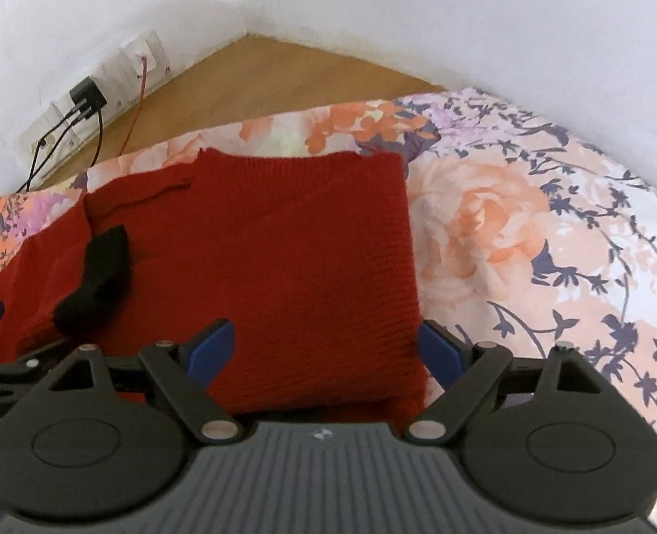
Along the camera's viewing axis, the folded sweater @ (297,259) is 0.203m out.
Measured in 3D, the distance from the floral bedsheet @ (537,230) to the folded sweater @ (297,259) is 0.154m.
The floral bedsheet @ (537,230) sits 0.196m from the camera.
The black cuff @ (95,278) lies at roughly 0.211m from the camera.
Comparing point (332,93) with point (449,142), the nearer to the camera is point (449,142).
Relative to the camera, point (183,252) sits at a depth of 0.233m.
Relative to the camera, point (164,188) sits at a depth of 0.285m.
